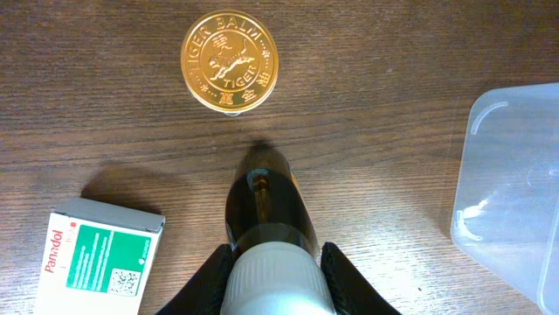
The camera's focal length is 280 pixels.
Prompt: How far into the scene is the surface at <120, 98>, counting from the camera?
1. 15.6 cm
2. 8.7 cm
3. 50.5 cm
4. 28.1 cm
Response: 1. 15.6 cm

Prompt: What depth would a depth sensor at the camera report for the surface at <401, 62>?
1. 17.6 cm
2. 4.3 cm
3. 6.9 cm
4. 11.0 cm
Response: 1. 17.6 cm

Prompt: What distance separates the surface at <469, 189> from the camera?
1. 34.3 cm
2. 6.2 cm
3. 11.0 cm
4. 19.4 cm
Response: 4. 19.4 cm

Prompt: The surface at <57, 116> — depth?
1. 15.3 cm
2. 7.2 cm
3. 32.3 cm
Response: 1. 15.3 cm

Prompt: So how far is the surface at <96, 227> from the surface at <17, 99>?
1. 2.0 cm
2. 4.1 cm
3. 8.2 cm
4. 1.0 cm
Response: 3. 8.2 cm

